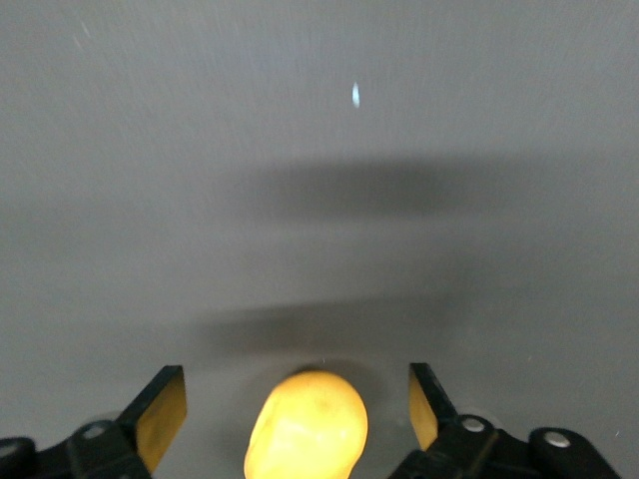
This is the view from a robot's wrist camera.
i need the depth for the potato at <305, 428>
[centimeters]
20.7

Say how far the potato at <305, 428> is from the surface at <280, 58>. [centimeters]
18.8

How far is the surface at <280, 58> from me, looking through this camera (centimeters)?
17.9

